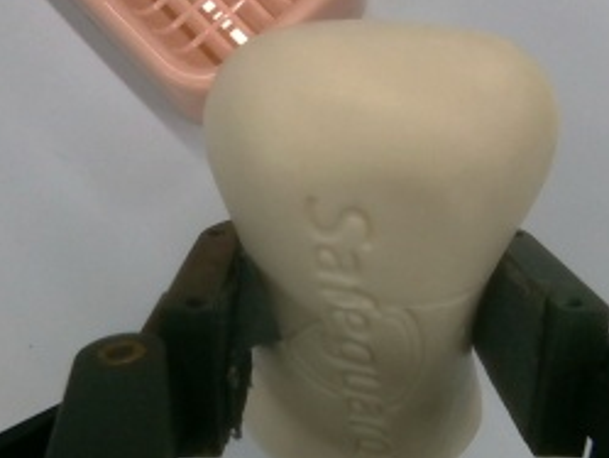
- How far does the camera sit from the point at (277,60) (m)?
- 0.076m
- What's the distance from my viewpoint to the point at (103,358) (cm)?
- 6.8cm
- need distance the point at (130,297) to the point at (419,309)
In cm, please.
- 13.3cm
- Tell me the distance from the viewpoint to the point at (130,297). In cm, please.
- 19.0cm
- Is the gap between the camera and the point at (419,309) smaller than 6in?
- yes
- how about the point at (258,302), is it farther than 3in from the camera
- yes
